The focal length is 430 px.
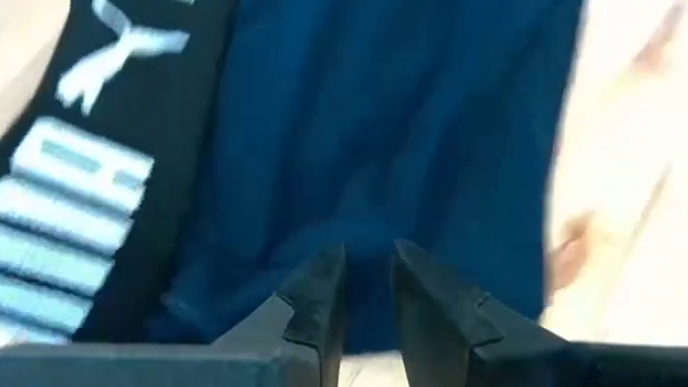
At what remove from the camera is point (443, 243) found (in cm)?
15.5

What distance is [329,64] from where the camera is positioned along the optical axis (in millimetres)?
147

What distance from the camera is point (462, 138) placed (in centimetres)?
16.4

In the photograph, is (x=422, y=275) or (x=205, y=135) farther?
(x=205, y=135)

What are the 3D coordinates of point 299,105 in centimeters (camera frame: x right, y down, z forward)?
(-1.5, -2.9, 14.1)

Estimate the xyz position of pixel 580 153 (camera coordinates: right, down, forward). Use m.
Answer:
(0.100, -0.017, 0.186)

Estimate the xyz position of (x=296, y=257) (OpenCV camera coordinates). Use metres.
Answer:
(-0.015, 0.020, 0.135)

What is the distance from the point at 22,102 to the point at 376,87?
107mm

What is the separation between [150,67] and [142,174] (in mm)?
31

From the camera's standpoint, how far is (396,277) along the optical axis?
0.309 ft

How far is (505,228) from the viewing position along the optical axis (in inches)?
6.61

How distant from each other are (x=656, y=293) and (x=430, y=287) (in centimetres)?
18.2

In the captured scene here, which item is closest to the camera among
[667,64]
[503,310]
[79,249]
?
[503,310]

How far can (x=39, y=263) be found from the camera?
4.41 inches

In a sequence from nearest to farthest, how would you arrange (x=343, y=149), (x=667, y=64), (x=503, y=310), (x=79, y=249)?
(x=503, y=310) → (x=79, y=249) → (x=343, y=149) → (x=667, y=64)

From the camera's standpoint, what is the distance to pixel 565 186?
0.183 m

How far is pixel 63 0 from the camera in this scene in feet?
0.385

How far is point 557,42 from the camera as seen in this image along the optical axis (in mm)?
180

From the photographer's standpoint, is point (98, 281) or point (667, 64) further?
point (667, 64)

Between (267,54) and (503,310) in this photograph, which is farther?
(267,54)

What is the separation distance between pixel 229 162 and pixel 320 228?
3.6 centimetres

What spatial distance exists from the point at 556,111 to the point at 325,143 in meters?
0.101

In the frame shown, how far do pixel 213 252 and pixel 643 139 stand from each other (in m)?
0.193
